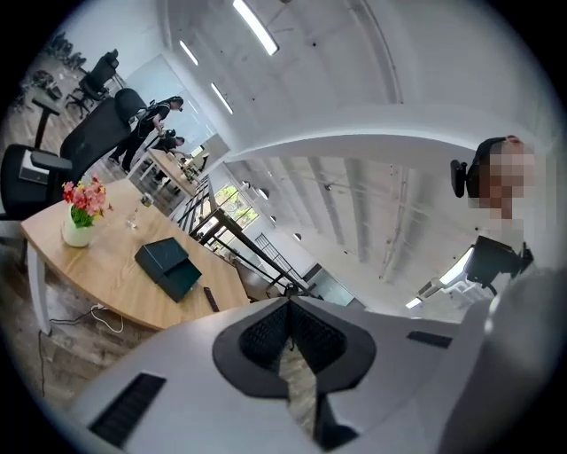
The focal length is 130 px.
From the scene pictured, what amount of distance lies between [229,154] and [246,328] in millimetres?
6040

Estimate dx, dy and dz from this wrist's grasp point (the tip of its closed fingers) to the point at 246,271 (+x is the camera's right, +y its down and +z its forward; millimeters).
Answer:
(-478, 456, 1443)

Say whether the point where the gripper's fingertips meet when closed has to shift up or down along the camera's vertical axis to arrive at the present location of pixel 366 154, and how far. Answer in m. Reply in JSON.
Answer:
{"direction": "up", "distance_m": 0.620}

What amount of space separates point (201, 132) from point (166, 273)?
5487mm

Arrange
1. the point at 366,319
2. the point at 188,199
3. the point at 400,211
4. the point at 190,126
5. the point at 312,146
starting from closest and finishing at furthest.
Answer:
the point at 366,319
the point at 312,146
the point at 188,199
the point at 400,211
the point at 190,126

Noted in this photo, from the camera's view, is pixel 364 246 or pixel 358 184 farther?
pixel 364 246

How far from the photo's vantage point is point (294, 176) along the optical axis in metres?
4.894

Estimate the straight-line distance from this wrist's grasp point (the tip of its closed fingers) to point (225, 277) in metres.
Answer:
1.035

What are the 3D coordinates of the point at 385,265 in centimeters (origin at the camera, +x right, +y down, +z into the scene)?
(338.8, 120.9, 384.3)

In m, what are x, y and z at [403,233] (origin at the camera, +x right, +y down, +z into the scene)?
(2.635, 0.085, 2.431)

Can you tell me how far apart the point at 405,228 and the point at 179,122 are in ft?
23.255

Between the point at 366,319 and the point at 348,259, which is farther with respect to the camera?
the point at 348,259

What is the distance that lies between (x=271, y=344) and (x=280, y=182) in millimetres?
6234

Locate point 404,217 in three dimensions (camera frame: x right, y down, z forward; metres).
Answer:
(2.364, -0.243, 2.151)

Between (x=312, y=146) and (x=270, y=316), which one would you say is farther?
(x=312, y=146)

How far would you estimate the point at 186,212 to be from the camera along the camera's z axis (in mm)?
2155

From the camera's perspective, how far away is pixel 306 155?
1431 millimetres

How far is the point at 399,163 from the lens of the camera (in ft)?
2.233

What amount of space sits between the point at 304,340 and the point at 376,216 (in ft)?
12.694

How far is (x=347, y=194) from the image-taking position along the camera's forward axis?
11.516 feet

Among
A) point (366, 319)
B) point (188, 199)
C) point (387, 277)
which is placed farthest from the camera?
point (387, 277)

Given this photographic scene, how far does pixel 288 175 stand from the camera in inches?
199.37

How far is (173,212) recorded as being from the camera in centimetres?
173.7

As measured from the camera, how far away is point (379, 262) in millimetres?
4269

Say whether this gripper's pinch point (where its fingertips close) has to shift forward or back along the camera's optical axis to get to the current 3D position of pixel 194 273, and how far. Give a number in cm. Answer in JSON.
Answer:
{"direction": "forward", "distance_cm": 50.0}

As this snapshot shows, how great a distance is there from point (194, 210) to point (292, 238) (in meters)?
5.771

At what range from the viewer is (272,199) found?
7097 mm
